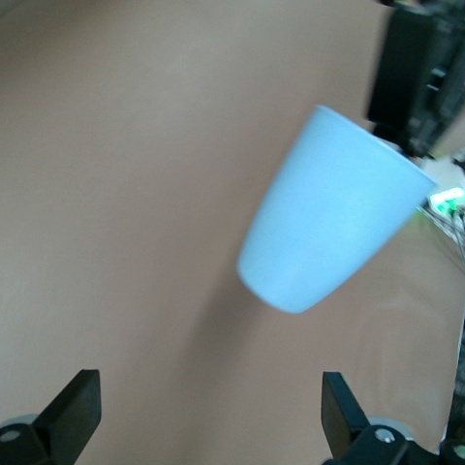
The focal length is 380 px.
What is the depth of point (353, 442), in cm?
10.9
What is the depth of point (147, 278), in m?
0.601
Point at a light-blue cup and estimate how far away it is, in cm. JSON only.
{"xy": [344, 191], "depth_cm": 29.5}
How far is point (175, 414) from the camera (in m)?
0.563
